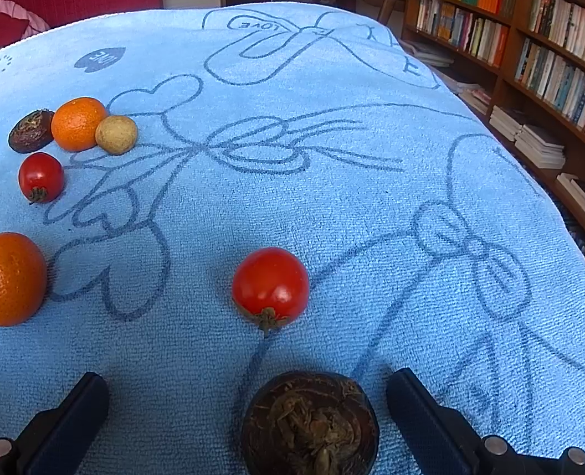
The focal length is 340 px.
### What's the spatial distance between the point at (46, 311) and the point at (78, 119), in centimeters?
around 13cm

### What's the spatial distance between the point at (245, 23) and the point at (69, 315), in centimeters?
around 42cm

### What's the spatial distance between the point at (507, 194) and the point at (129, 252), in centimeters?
around 22cm

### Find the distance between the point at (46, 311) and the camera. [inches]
around 4in

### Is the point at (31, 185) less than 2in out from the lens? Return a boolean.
false

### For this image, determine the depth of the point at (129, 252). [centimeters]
around 13cm

